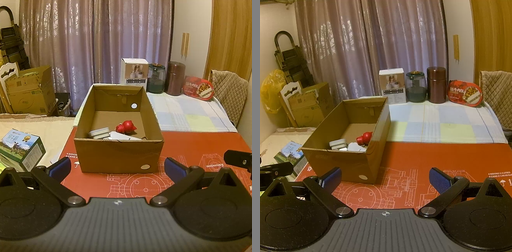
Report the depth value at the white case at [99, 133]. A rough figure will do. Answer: Around 455 millimetres
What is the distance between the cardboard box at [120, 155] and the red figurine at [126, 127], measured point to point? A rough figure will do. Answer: Around 186 millimetres
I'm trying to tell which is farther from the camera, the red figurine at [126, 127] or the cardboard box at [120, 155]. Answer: The red figurine
